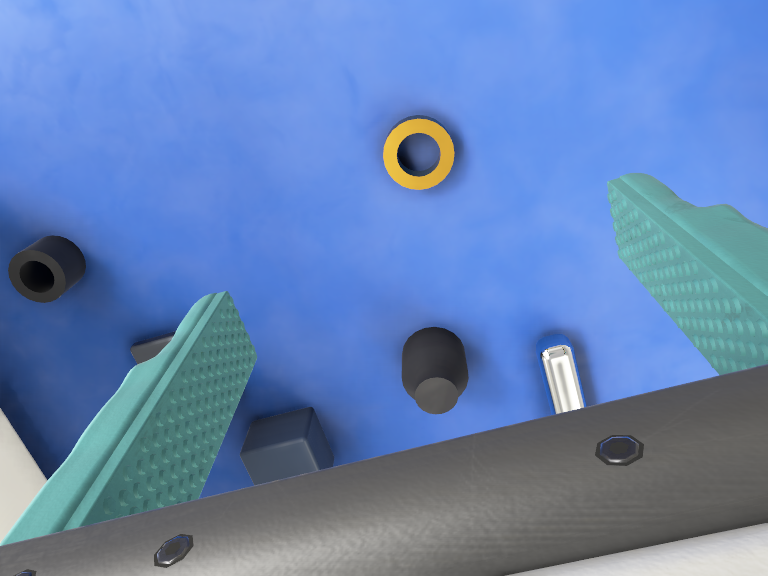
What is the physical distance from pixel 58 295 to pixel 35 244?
3.5cm

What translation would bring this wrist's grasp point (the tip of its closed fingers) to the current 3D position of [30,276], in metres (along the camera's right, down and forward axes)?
(-0.239, -0.004, 0.228)

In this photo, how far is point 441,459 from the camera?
0.239 feet

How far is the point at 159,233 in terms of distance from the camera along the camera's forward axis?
41.8 centimetres

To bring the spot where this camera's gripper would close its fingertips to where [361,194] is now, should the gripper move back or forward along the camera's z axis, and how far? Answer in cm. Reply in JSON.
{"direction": "forward", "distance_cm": 21.7}

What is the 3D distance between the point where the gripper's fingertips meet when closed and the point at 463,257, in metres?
0.236

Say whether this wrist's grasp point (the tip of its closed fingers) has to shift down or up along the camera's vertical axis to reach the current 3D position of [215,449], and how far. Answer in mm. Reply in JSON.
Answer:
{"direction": "down", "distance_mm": 42}

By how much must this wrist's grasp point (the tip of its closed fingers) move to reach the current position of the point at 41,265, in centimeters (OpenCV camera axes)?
(-23.9, -1.1, 24.1)

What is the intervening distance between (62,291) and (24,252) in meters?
0.032

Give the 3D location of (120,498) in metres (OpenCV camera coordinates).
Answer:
(-0.047, 0.038, 0.114)

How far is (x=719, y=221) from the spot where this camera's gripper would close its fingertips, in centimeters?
8.1

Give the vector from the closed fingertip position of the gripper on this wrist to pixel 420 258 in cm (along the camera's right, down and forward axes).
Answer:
(1.3, -1.5, 23.3)

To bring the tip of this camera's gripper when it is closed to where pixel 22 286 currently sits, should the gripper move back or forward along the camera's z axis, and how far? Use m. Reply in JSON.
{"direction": "forward", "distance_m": 0.220}

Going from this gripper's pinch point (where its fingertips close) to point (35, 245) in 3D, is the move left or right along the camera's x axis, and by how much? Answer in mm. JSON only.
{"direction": "left", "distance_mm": 230}

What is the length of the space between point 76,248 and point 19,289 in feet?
0.139

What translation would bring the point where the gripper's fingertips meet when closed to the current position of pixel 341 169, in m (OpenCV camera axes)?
(-0.037, -0.070, 0.211)

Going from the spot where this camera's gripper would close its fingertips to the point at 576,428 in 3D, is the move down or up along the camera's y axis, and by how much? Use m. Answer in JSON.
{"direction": "down", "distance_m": 0.019}

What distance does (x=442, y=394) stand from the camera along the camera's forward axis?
0.399 meters

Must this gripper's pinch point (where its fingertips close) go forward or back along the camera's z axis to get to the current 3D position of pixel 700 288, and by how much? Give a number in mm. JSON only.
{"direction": "back", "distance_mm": 66}

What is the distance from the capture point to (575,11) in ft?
1.169
